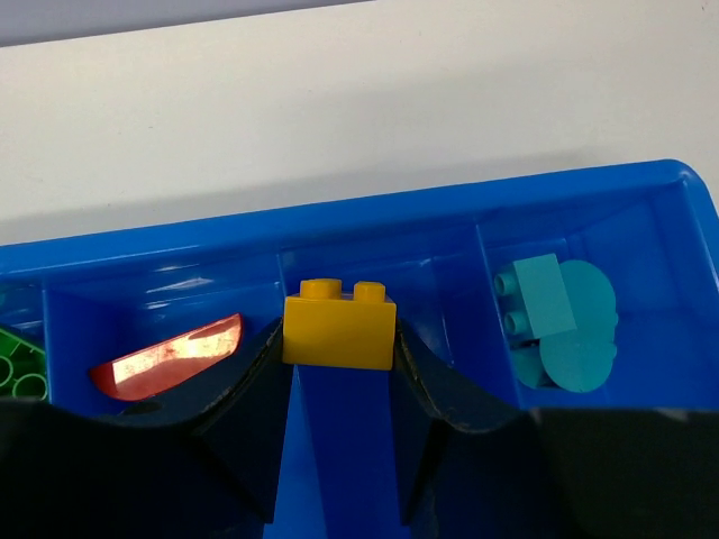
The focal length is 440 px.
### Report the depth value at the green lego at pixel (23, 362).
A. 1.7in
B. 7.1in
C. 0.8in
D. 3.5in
B

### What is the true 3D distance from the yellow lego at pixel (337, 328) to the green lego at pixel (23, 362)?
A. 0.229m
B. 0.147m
B

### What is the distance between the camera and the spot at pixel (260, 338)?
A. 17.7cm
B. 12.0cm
B

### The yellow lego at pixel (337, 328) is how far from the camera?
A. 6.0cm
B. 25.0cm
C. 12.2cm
C

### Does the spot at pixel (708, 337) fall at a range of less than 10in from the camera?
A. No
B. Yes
B

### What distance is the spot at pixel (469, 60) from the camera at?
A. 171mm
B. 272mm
B

